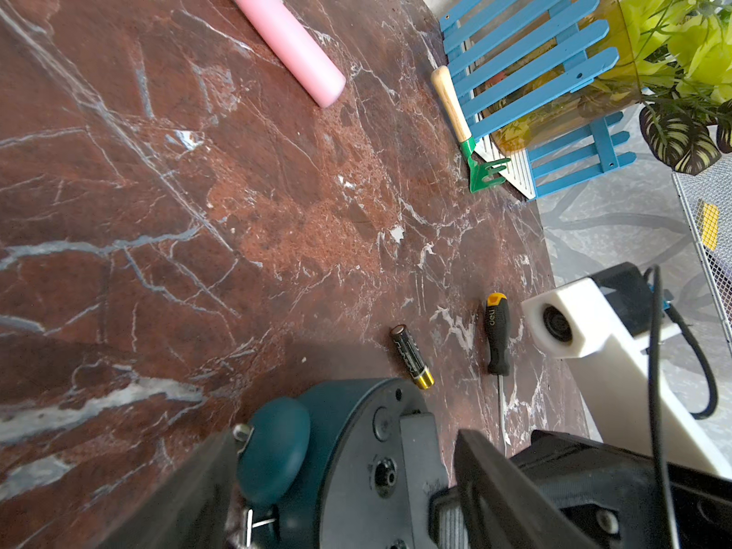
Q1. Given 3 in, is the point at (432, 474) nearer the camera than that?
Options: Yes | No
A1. No

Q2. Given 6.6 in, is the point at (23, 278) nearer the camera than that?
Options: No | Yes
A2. Yes

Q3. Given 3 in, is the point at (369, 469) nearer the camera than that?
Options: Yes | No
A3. No

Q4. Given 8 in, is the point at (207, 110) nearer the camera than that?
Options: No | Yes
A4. Yes

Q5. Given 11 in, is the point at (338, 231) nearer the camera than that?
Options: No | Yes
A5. Yes

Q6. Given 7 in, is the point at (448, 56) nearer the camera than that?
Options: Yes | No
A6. No

